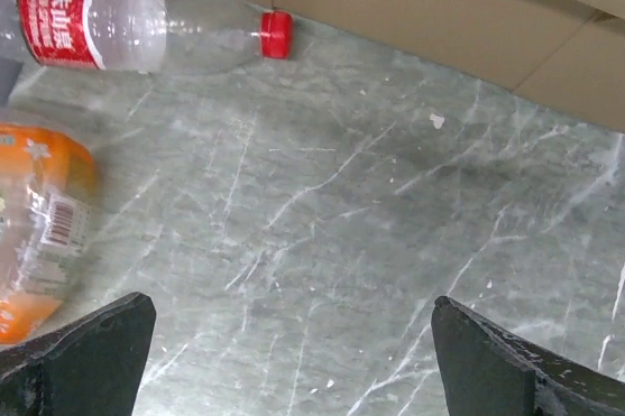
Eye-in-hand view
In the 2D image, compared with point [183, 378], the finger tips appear higher.
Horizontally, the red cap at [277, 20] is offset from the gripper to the left.
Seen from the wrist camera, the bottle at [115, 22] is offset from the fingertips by 5 in left.
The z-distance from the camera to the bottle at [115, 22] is 13 in.
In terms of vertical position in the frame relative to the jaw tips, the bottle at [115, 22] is further up.
